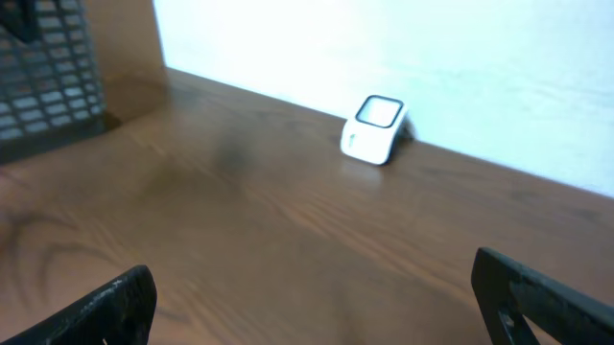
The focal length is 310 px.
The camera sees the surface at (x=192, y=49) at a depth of 0.911 m.
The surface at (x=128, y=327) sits 0.081 m from the camera.
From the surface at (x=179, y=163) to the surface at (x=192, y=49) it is 0.517 m.
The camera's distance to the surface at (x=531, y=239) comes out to 0.421 m.
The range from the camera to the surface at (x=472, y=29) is 0.494 m.
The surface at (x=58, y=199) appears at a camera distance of 0.451 m.
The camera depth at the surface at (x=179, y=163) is 0.542 m.
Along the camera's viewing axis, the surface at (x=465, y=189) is 0.510 m out.
